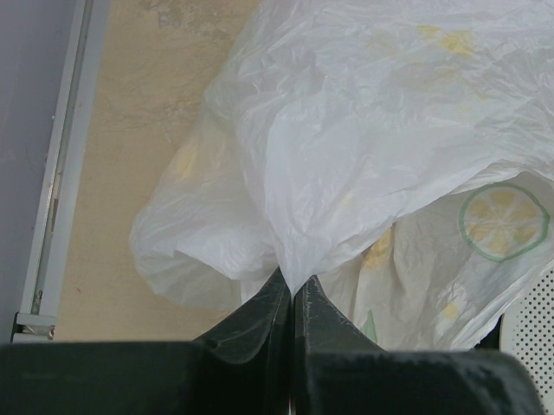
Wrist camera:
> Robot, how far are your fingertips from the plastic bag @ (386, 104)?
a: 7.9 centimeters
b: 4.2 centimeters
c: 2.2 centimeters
a
